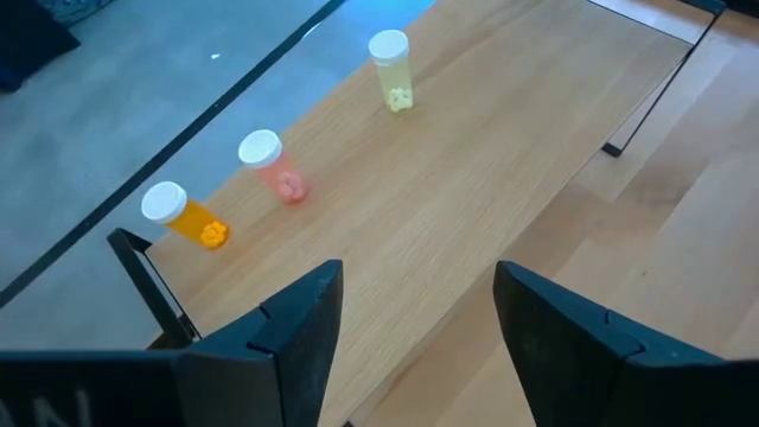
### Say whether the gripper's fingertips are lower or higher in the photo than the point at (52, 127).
Lower

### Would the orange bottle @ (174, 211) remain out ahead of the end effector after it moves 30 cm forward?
No

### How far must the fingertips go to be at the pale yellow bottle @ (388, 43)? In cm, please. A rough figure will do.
~20 cm

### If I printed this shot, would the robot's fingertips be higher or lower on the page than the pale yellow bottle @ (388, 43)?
Lower

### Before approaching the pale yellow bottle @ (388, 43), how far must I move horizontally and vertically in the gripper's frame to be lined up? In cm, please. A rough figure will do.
1 cm left and 8 cm up

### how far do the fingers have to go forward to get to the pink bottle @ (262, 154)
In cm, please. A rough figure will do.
~14 cm

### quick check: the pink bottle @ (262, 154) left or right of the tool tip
Left

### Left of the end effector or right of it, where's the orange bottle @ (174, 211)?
Left

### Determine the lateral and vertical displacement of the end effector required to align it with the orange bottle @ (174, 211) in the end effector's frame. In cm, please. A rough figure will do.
14 cm left and 2 cm down

